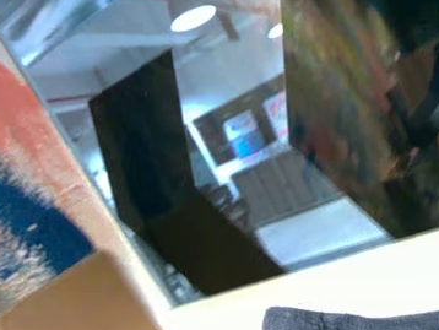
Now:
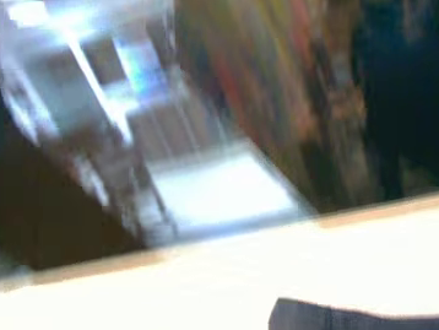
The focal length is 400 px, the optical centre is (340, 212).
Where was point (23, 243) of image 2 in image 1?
[197, 267]
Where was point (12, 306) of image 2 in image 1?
[192, 310]
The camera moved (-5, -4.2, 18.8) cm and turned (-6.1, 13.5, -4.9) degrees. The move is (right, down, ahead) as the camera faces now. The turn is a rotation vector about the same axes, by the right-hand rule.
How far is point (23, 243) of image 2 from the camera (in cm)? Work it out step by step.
Same point in image 1: (197, 267)
Lens distortion: too large to triangulate
Depth by eye ≈ 51.5 cm
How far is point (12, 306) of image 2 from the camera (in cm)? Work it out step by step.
Same point in image 1: (192, 310)
Lens distortion: too large to triangulate
Depth by eye ≈ 52.0 cm
